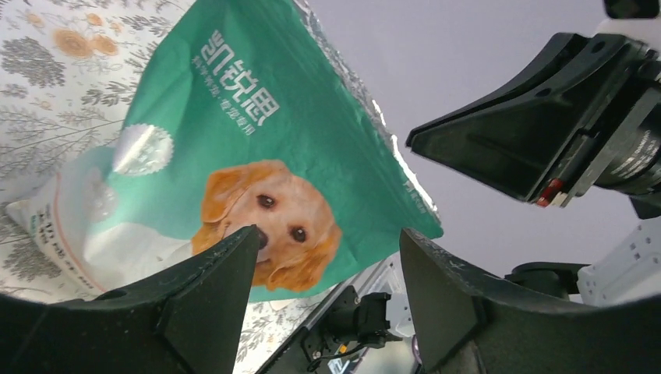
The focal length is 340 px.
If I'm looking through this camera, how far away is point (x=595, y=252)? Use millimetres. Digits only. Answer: 687
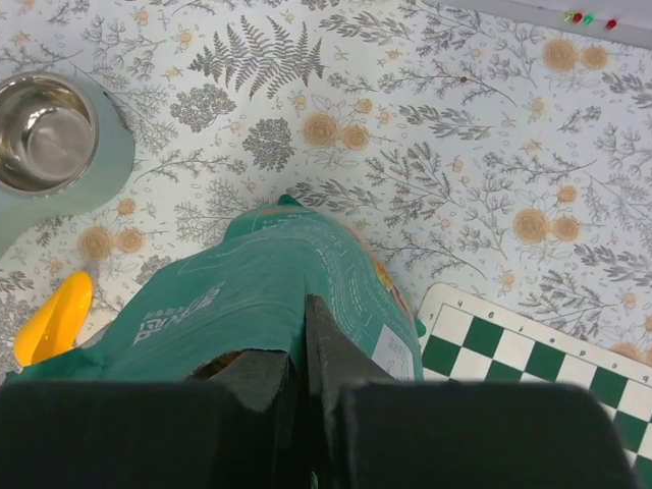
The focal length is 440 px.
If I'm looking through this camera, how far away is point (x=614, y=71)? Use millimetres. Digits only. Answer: 524
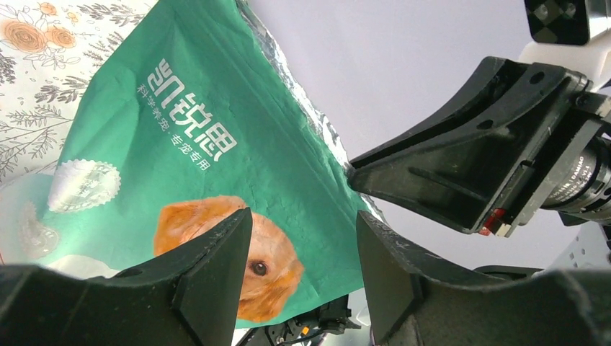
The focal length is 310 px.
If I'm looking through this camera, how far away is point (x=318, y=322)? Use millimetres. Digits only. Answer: 575
